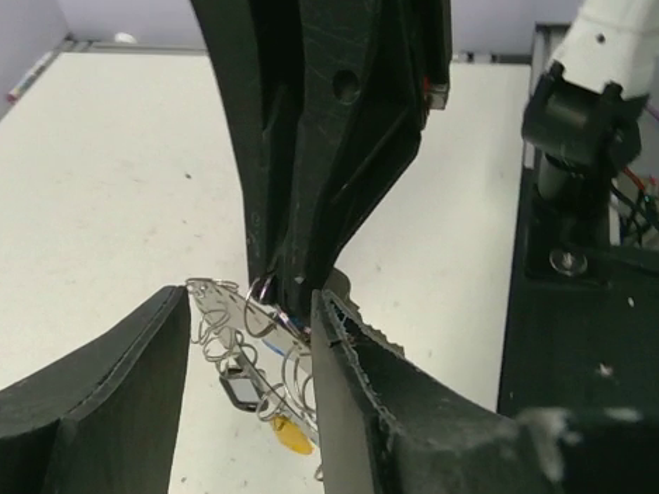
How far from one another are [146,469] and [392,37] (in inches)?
5.12

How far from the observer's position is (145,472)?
9.8cm

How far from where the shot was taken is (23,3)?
88.9 cm

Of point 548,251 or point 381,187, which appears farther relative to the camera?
point 548,251

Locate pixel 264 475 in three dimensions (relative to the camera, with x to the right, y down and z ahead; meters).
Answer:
(-0.051, 0.176, 0.471)

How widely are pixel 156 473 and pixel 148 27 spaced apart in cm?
96.4

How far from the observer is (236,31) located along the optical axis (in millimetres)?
169

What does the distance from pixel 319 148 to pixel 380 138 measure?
0.107 ft

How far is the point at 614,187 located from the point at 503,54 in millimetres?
300

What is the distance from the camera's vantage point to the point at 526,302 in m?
0.545

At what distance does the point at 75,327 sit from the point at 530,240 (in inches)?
17.42

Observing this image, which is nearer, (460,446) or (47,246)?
(460,446)

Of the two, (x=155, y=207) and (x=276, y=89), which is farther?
(x=155, y=207)

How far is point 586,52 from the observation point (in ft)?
1.568

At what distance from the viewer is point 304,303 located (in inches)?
7.94

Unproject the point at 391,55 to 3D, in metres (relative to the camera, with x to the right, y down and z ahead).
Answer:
(0.018, -0.056, 0.178)

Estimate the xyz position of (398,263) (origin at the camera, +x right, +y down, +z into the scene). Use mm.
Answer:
(64, 15, 591)

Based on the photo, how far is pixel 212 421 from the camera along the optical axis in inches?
19.79

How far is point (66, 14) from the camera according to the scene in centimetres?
97.2

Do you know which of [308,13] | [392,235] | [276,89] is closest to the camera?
[308,13]

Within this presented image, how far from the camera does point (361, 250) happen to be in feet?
1.982

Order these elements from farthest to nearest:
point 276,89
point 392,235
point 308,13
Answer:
point 392,235
point 276,89
point 308,13

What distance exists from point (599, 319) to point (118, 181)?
0.529 metres
